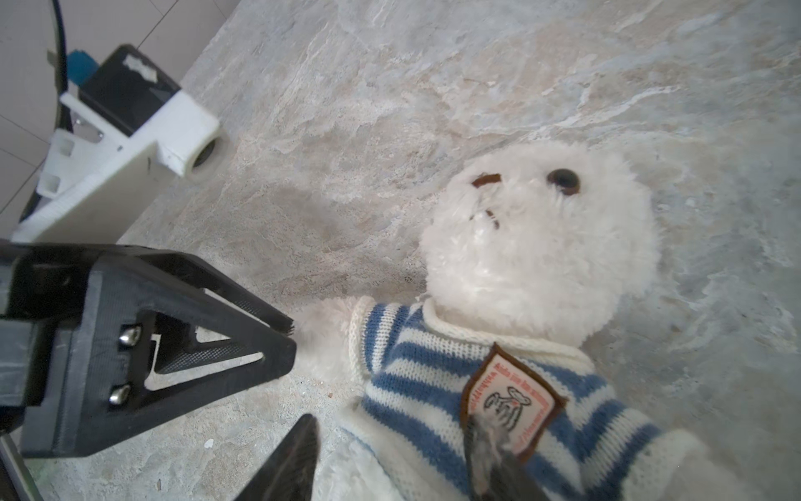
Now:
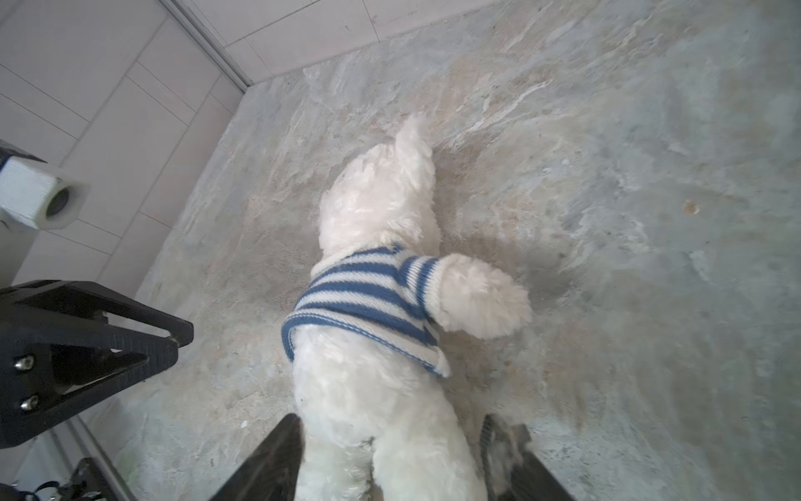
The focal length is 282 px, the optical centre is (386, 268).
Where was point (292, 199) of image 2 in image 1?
[302, 154]
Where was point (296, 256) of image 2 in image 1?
[301, 234]
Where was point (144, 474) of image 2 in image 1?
[62, 476]
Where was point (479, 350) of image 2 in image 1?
hidden
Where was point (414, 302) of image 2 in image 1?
moved
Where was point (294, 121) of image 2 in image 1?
[312, 49]
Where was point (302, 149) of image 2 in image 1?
[321, 90]
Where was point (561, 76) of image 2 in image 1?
[693, 85]
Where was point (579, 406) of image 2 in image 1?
out of view
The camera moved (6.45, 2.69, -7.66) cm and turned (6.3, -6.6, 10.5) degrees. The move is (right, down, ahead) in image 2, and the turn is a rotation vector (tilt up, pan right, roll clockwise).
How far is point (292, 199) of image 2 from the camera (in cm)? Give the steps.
Same point in image 1: (302, 154)
Lens distortion: small
Without the rotation = (302, 154) rotated by (-6.3, 6.6, -10.5) degrees = (323, 204)
Parallax in x = 323 - 292 = 31 px
Pixels from centre = 323 - 386 = -63 px
Depth = (focal length * move right - pixels from centre * move ahead) / parallax = (282 * 6.45 - (-63) * (-7.66)) / 31 = (1818.9 - 482.58) / 31 = 1336.32 / 31 = 43.1 cm
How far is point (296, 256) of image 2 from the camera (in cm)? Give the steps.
Same point in image 1: (301, 234)
Lens distortion: small
Without the rotation = (301, 234) rotated by (-6.3, 6.6, -10.5) degrees = (334, 278)
Parallax in x = 334 - 296 = 38 px
Pixels from centre = 334 - 386 = -52 px
Depth = (focal length * move right - pixels from centre * move ahead) / parallax = (282 * 6.45 - (-52) * (-7.66)) / 38 = (1818.9 - 398.32) / 38 = 1420.58 / 38 = 37.4 cm
